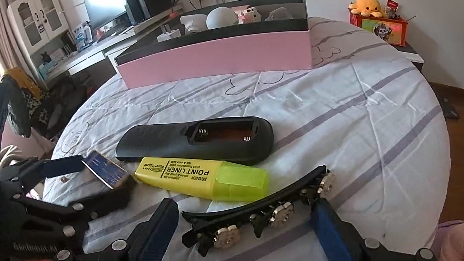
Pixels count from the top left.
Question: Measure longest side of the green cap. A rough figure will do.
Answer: ~0.03 meters

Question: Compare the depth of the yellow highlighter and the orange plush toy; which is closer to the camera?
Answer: the yellow highlighter

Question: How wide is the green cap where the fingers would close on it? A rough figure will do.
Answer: ~0.02 meters

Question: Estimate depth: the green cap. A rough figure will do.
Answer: ~0.12 meters

